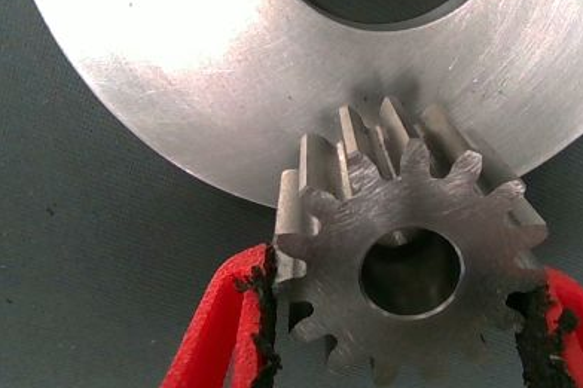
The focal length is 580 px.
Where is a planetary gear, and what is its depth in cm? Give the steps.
Location: (412, 268)
Endpoints: (300, 149), (484, 333)
Size in pixels = √((484 - 300)² + (333 - 149)²) = 260 px
Physical size ≈ 4.1 cm
Depth = focal length · physical size / size in pixels = 580 · 4.1 / 260 = 9.1 cm
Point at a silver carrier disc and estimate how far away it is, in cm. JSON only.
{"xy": [195, 52], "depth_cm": 11.3}
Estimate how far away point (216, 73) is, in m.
0.115
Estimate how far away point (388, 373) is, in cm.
8.9
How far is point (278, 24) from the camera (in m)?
0.112
